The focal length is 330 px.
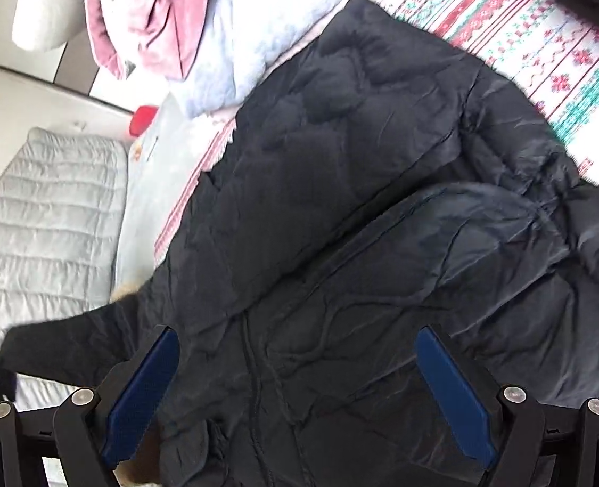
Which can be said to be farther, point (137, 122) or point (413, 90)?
point (137, 122)

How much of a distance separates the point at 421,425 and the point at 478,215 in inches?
4.43

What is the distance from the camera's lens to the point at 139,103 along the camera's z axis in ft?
6.395

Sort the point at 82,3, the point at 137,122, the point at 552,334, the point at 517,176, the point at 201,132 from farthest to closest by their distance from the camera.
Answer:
1. the point at 137,122
2. the point at 201,132
3. the point at 82,3
4. the point at 517,176
5. the point at 552,334

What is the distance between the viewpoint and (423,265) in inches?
6.52

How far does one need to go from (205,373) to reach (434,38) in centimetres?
39.9

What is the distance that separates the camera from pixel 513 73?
0.171m

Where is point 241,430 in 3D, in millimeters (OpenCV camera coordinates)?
(-58, 189, 290)

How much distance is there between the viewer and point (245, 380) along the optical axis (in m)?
0.306

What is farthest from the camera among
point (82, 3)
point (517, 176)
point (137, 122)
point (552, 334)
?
point (137, 122)

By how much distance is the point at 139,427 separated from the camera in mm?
73

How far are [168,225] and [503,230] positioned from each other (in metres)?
0.670

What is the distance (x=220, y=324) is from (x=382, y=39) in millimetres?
311

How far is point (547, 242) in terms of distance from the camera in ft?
0.399

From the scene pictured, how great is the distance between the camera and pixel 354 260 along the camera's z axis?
19.6 centimetres

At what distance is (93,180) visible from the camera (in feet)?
4.020

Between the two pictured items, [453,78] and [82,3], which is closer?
[453,78]

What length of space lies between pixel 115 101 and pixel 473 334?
8.065ft

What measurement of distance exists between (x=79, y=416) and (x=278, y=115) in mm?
324

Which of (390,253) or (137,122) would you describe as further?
(137,122)

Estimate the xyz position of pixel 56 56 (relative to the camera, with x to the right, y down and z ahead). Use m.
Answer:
(-1.636, -1.236, 1.476)

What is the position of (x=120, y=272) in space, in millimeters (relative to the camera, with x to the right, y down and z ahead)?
(-599, 99, 986)

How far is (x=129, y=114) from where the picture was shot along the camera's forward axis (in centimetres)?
198.1
